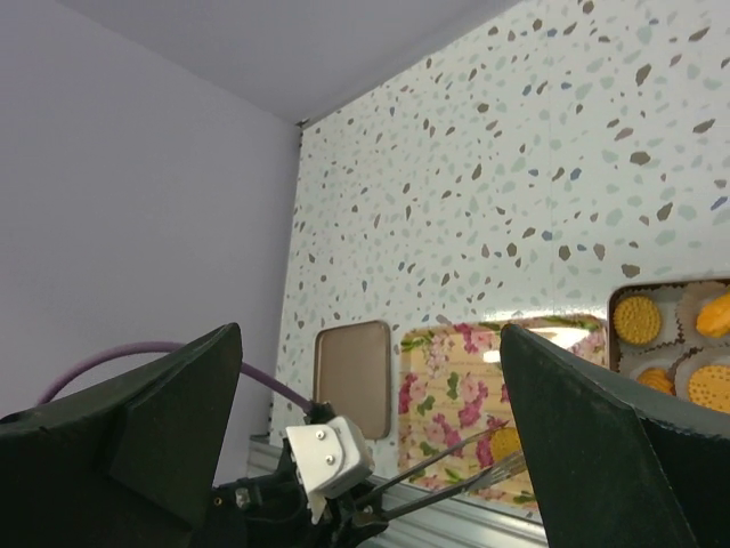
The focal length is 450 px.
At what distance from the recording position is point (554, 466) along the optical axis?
0.10 meters

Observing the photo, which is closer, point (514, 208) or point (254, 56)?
point (514, 208)

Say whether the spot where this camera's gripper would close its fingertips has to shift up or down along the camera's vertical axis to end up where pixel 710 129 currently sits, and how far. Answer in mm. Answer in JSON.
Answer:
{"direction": "up", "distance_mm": 172}

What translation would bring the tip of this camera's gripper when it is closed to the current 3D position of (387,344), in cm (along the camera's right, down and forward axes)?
(2.2, 8.2, 56.6)

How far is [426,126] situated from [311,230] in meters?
0.33

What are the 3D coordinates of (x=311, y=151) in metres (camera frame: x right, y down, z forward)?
(-0.139, -0.291, 1.007)

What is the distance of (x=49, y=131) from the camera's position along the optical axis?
74.6 cm

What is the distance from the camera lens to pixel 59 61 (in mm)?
768

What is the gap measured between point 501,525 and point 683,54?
22.33 inches

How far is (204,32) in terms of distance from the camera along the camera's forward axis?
2.723 feet

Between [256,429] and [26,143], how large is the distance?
0.67 m

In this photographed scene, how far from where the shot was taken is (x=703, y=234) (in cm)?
43.7

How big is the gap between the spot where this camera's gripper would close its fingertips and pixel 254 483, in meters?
0.26

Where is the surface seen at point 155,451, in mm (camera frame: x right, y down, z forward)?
(-45, 35, 91)

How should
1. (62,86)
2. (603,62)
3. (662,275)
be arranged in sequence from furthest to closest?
(62,86), (603,62), (662,275)

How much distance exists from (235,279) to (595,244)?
709 millimetres

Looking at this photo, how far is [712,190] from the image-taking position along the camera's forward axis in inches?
17.26

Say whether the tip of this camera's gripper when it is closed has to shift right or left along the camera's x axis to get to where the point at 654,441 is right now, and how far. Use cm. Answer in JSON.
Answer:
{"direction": "right", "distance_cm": 4.4}

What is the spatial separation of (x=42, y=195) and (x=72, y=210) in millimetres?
46

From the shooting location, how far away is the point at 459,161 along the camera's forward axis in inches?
27.03

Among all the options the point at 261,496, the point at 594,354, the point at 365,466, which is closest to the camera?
the point at 365,466

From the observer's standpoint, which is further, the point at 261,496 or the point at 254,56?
the point at 254,56

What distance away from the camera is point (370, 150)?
2.795 feet

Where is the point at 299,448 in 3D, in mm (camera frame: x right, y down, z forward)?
(-51, 115, 308)

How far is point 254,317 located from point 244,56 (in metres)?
0.54

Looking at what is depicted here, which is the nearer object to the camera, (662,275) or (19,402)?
(662,275)

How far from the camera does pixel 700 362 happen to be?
406mm
